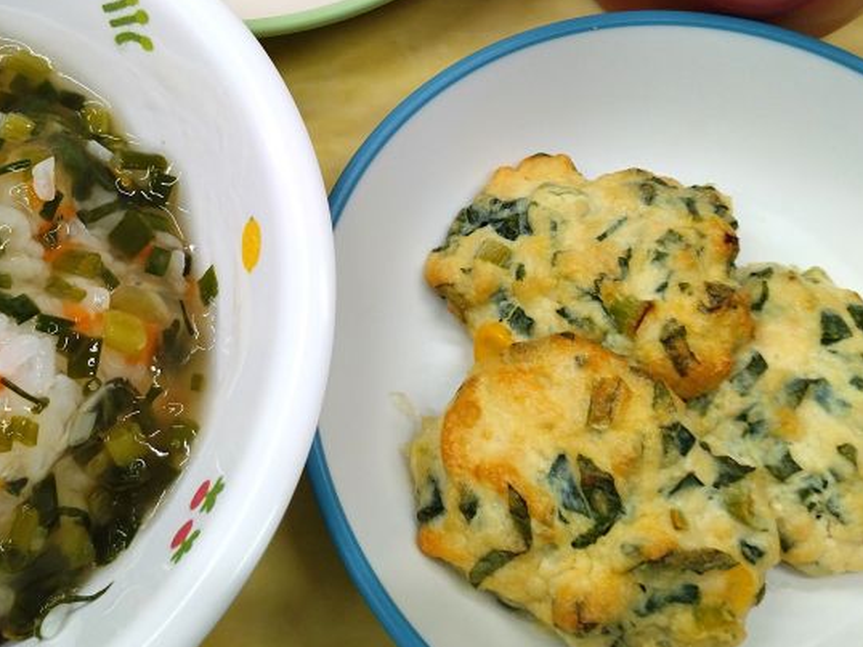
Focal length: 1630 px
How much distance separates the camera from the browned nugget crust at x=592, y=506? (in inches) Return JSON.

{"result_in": 9.7}

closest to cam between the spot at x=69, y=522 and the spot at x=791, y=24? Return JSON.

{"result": "spot at x=69, y=522"}

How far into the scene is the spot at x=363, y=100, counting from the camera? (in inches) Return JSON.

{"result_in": 12.3}

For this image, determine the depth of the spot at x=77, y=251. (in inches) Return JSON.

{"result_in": 9.7}

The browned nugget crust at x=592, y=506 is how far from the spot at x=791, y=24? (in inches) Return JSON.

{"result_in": 4.2}

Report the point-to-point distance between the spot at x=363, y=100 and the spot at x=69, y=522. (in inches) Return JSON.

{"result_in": 4.4}

